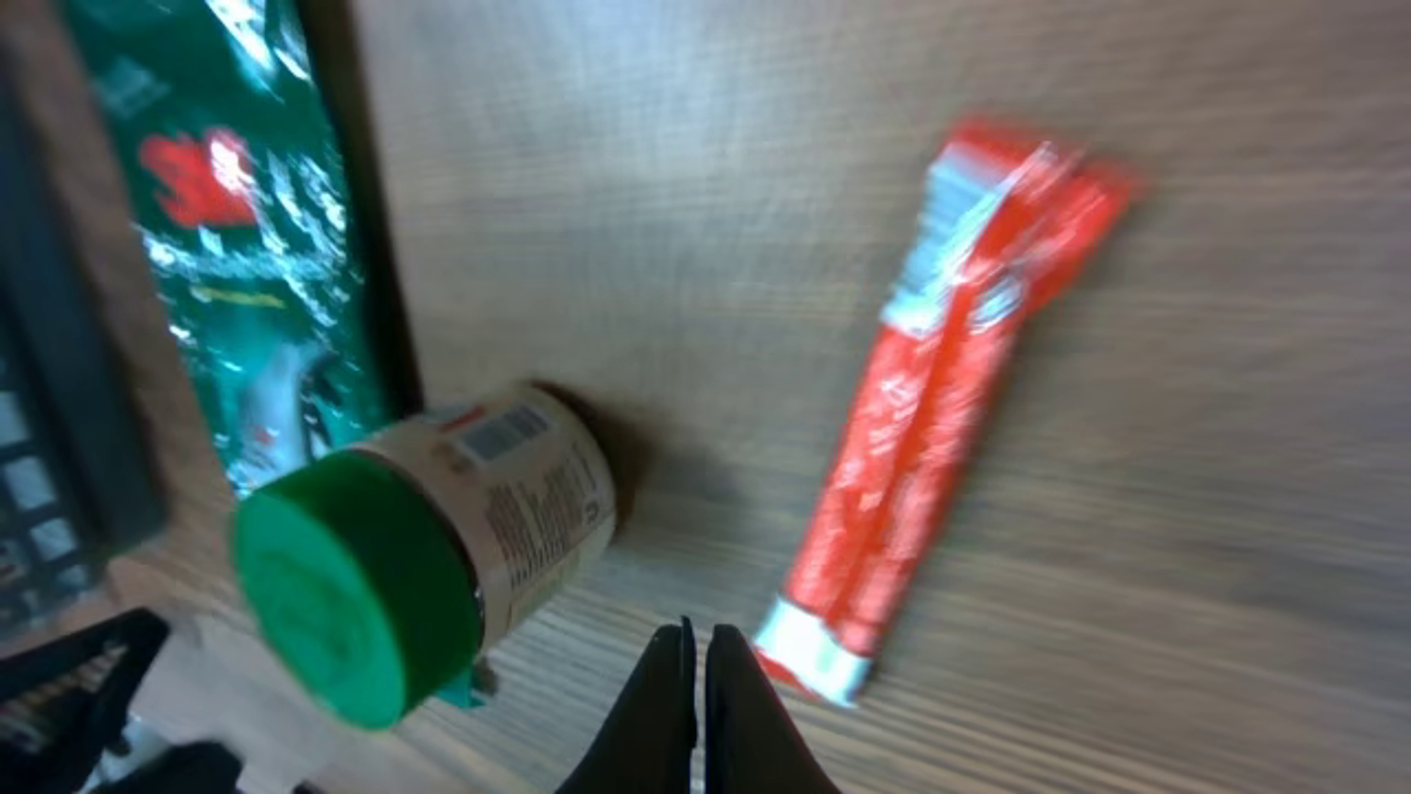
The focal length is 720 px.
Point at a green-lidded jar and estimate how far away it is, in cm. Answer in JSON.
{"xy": [413, 541], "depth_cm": 15.8}
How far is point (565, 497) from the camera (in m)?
0.195
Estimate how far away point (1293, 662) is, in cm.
14.1
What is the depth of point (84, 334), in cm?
38.0
